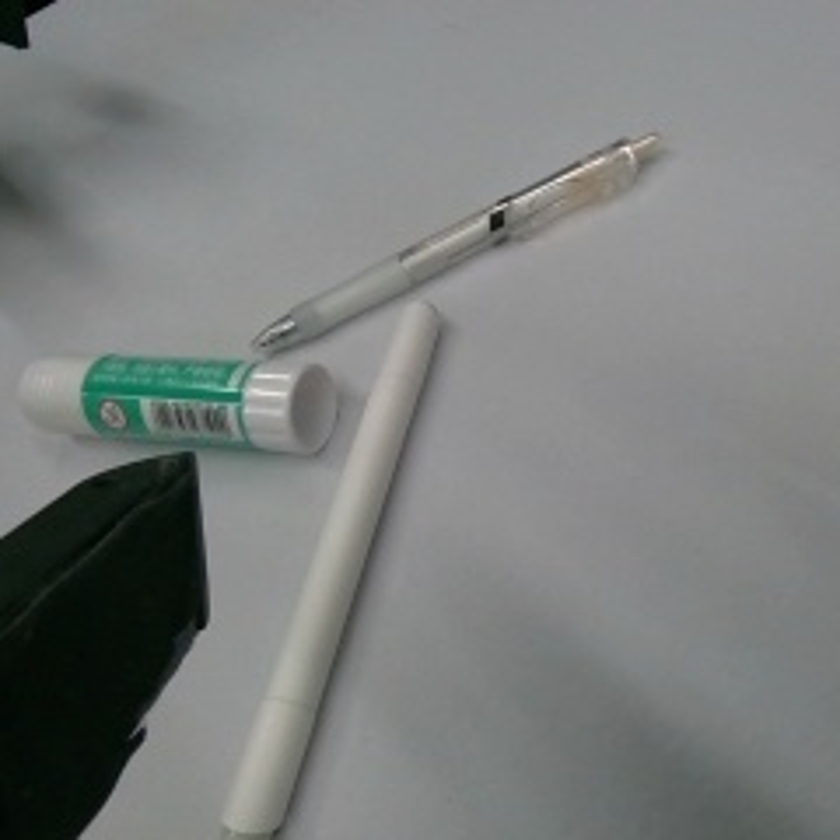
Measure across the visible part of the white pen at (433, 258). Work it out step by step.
True size: about 14.6 cm
Edges: (255, 348), (656, 147)
Size in the image = sqrt((656 - 255)^2 + (348 - 147)^2) = 449 px
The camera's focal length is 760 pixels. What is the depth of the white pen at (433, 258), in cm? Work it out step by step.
Distance from the camera = focal length * true size / size in the image = 760 * 14.6 / 449 = 24.7 cm
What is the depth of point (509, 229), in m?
0.246
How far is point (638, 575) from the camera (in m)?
0.170
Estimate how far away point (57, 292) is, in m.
0.297
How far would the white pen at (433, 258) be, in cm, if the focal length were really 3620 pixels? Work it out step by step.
Distance from the camera = focal length * true size / size in the image = 3620 * 14.6 / 449 = 117.7 cm
